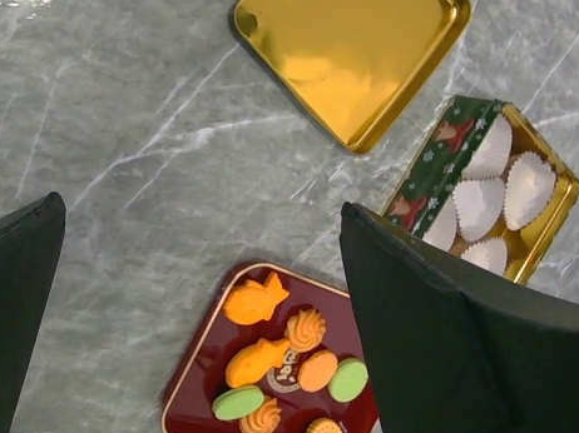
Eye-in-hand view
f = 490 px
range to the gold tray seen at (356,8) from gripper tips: 30.8 centimeters
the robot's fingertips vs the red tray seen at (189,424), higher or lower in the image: higher
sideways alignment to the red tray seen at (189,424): left by 2.0 centimeters
